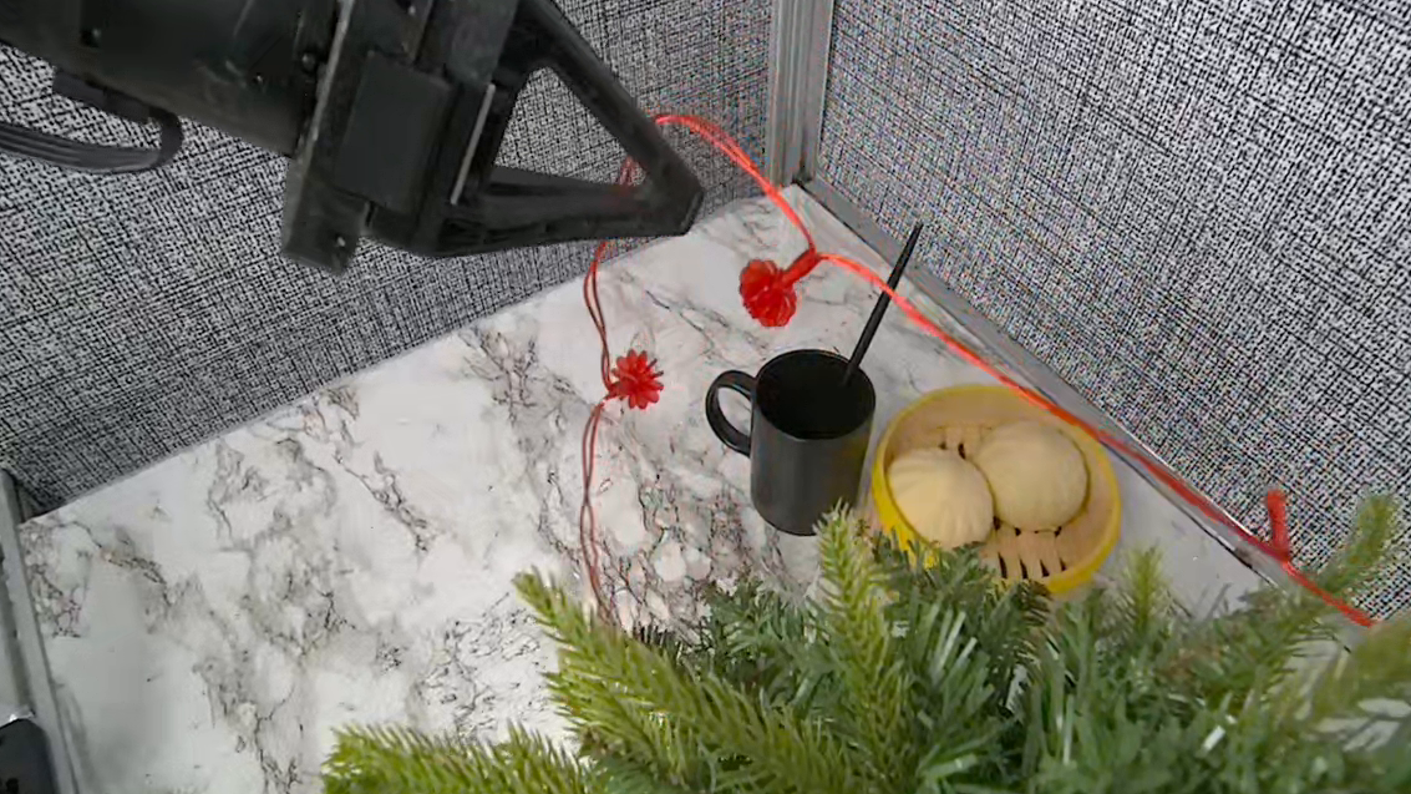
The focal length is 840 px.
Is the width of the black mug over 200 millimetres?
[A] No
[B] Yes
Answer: [A] No
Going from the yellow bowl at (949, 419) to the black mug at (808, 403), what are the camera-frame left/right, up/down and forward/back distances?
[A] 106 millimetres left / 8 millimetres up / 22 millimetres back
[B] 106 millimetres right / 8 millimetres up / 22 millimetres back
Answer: [A] 106 millimetres left / 8 millimetres up / 22 millimetres back
